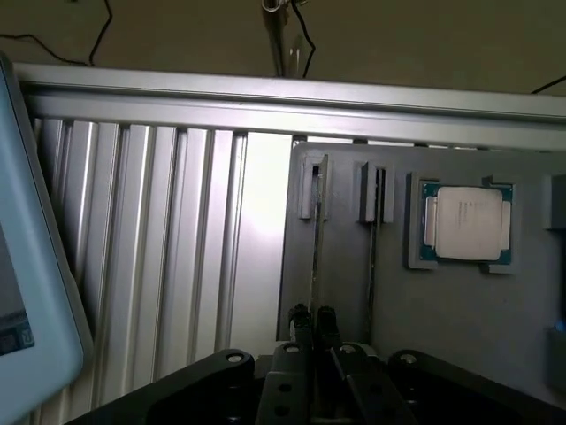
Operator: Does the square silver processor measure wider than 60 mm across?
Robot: no
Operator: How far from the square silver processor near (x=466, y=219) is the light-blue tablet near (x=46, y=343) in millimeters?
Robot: Close to 249 mm.
